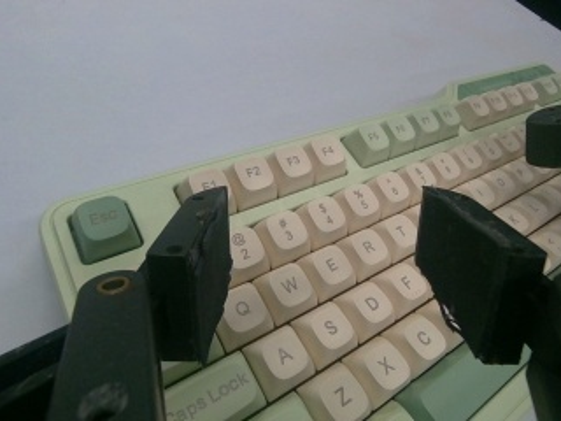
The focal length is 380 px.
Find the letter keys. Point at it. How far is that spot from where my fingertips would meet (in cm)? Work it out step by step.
Where the fingertips would meet: pixel (319, 217), depth ~ 11.2 cm
Letter keys: pixel (326, 288), depth ~ 13.6 cm
Ahead = object depth - fingertip depth = 13.6 - 11.2 = 2.4 cm
Right of the fingertips ~ 0.5 cm
Down from the fingertips ~ 2.6 cm
Total distance = sqrt(ahead**2 + right**2 + down**2) = sqrt(2.4**2 + 0.5**2 + 2.6**2) = 3.6 cm
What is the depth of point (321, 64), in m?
0.284
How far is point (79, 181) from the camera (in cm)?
17.5
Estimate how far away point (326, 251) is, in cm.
14.3
